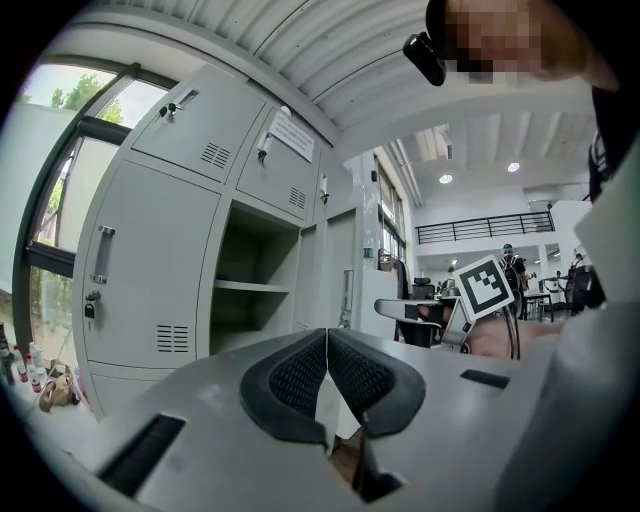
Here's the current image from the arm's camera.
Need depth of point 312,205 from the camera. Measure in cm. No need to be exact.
56
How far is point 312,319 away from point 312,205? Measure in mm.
405
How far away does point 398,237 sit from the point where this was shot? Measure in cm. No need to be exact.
442
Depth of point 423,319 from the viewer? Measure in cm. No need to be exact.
18
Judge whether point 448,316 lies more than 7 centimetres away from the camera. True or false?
true
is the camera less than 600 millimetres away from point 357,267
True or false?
true
